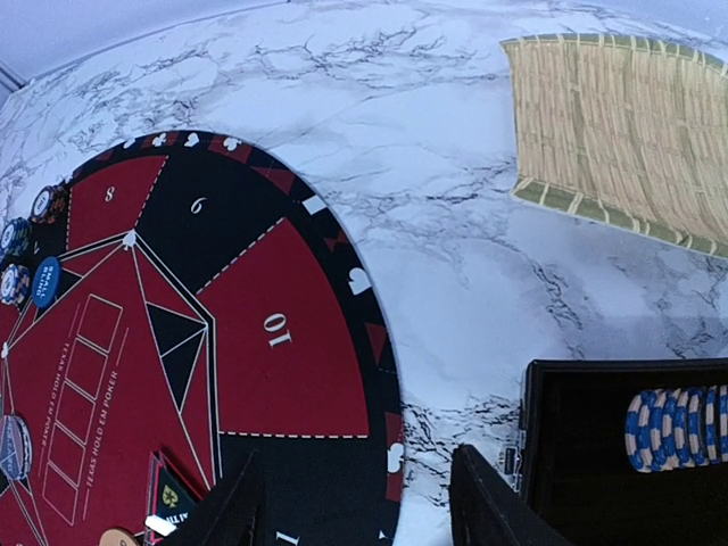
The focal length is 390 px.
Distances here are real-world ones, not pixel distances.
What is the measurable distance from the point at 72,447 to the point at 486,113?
387 mm

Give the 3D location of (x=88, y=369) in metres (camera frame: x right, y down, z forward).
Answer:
(-0.201, 0.075, 0.244)

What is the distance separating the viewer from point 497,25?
263mm

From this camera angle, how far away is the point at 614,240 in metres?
0.191

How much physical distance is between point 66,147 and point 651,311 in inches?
21.85

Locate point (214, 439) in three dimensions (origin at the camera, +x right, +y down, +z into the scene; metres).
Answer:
(-0.082, 0.099, 0.205)

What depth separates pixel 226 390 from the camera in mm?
213

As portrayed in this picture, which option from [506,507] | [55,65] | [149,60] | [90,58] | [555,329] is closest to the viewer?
[506,507]

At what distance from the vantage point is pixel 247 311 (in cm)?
22.7

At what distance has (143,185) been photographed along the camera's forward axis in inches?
11.32

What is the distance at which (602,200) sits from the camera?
17.1 cm

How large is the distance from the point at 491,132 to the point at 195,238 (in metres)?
0.210

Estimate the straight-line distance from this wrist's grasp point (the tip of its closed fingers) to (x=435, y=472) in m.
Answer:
0.104

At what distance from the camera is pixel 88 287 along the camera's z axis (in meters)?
0.268

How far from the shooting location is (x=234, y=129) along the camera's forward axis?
284 millimetres

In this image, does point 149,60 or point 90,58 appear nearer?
point 149,60

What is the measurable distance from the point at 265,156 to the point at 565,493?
269mm

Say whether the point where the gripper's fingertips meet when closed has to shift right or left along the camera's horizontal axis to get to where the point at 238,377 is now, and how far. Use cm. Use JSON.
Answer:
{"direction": "left", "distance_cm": 6.8}

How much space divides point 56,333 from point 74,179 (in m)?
0.163

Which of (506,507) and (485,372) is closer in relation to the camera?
(506,507)

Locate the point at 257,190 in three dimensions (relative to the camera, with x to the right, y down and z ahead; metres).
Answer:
(-0.065, -0.053, 0.255)

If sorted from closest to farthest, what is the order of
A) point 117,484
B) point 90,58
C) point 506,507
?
1. point 506,507
2. point 117,484
3. point 90,58

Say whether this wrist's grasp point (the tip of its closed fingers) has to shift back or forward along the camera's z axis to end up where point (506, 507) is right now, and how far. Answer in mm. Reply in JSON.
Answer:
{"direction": "back", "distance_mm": 30}

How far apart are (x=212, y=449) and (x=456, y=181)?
8.47 inches

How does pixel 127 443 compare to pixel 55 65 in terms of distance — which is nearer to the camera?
pixel 127 443

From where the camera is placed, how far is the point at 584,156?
0.189 meters

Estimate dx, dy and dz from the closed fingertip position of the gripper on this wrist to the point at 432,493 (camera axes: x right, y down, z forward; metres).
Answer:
(0.038, 0.060, 0.079)
